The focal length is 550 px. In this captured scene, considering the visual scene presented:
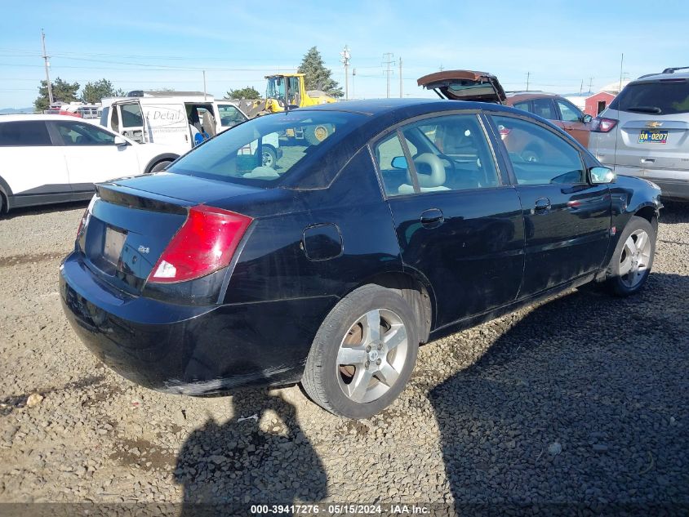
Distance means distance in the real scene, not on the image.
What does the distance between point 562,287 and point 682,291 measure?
1562 millimetres

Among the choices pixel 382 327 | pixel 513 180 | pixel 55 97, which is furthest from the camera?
pixel 55 97

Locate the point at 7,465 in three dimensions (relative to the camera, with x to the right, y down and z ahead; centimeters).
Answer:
(-159, 98, 262)

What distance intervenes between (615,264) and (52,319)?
4.51 metres

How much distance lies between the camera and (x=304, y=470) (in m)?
2.62

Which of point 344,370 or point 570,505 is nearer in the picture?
point 570,505

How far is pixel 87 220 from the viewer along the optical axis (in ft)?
10.2

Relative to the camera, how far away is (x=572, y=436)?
283 centimetres

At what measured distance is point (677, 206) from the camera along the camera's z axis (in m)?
8.64

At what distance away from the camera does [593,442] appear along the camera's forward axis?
278 centimetres

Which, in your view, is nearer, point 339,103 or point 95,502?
point 95,502

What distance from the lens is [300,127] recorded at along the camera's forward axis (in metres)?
3.27

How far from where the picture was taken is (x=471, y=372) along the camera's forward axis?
352 centimetres

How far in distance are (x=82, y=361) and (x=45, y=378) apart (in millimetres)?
262

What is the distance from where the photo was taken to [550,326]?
4.21 m

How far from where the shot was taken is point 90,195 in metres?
9.54

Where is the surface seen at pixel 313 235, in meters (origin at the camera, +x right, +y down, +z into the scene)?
(-0.15, -0.11, 2.58)

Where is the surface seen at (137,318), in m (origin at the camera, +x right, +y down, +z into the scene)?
(-0.90, 0.26, 2.42)

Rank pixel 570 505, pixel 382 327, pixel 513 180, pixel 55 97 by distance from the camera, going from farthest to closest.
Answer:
pixel 55 97 → pixel 513 180 → pixel 382 327 → pixel 570 505

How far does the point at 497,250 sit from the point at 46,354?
3.04m

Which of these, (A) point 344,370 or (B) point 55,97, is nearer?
(A) point 344,370

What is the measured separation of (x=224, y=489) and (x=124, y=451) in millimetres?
620

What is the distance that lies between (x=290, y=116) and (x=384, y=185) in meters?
1.00
